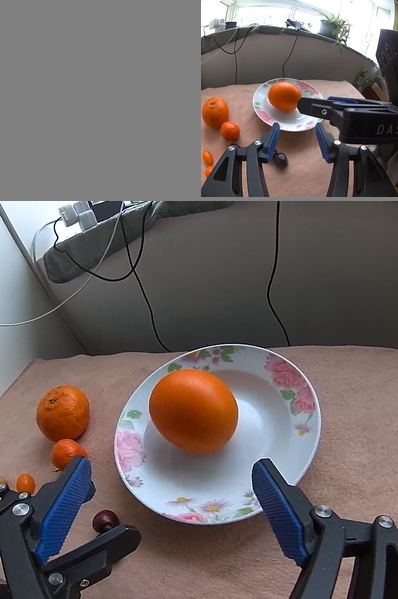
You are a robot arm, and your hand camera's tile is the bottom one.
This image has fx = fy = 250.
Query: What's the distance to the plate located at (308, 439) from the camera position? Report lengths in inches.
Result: 6.5
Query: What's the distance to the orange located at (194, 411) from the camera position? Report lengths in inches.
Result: 6.8
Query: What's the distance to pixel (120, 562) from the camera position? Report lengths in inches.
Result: 6.3
